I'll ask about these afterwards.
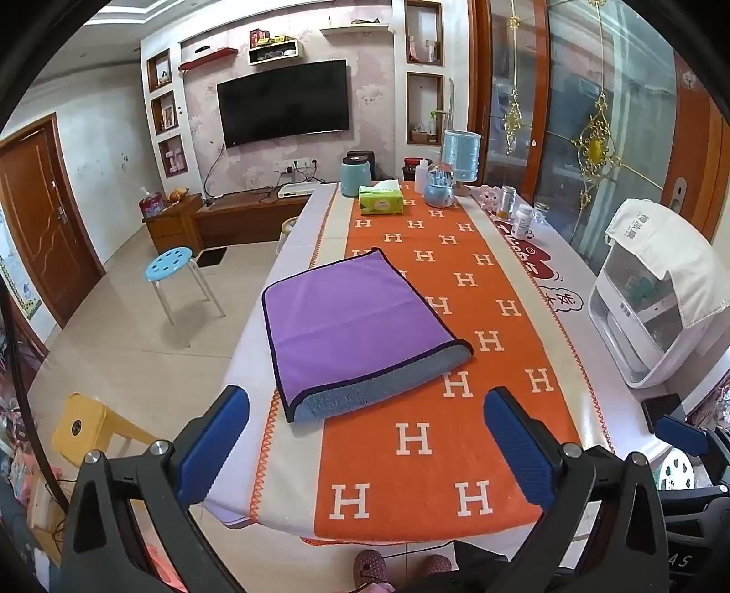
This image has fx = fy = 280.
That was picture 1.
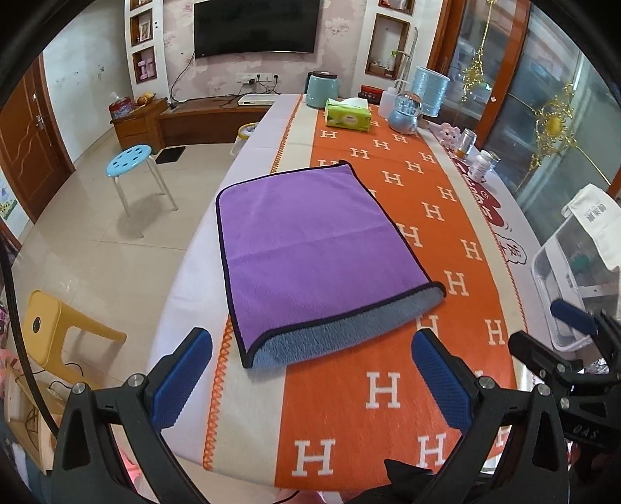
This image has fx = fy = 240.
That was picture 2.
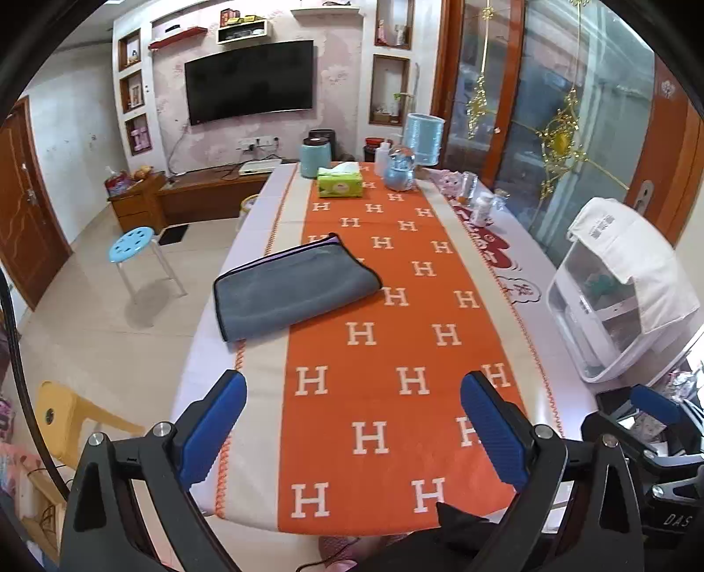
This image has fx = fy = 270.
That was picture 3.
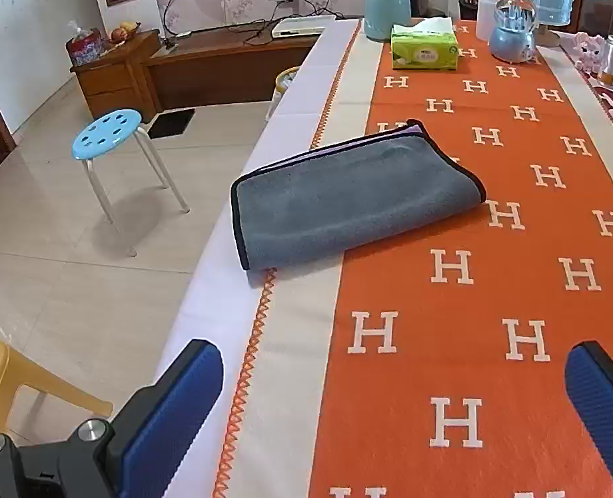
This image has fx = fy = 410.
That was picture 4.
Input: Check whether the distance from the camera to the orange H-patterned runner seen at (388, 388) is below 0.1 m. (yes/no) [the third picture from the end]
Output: no
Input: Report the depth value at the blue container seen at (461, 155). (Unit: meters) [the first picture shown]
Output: 0.860 m
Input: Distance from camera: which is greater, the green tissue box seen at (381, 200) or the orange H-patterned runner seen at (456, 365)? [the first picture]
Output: the green tissue box
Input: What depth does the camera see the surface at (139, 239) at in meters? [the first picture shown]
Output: 2.696 m
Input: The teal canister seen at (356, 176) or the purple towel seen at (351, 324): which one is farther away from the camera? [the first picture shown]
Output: the teal canister
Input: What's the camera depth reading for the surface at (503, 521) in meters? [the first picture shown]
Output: 0.236 m
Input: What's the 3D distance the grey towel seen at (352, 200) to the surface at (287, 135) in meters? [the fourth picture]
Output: 0.207 m
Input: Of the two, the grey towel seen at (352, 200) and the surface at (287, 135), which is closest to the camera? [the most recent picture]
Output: the grey towel seen at (352, 200)
